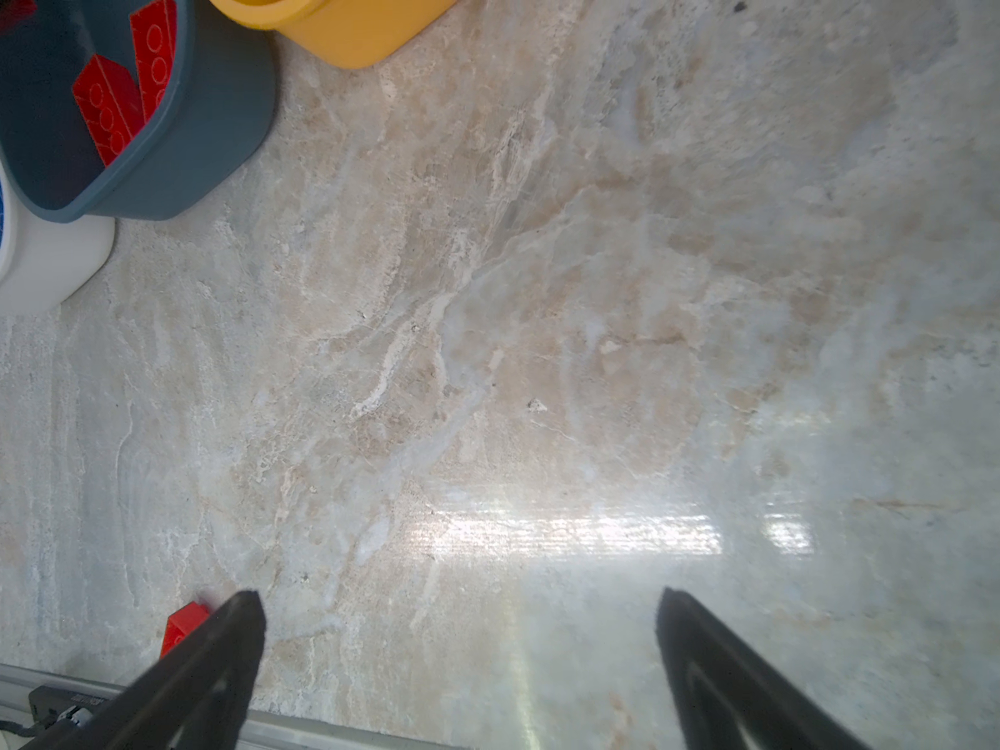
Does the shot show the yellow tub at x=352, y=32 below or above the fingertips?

above

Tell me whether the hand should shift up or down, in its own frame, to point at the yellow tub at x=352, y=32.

up

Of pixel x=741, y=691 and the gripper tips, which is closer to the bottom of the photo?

pixel x=741, y=691

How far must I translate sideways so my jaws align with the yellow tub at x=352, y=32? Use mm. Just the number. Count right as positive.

-44

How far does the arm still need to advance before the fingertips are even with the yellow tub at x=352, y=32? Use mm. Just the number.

163

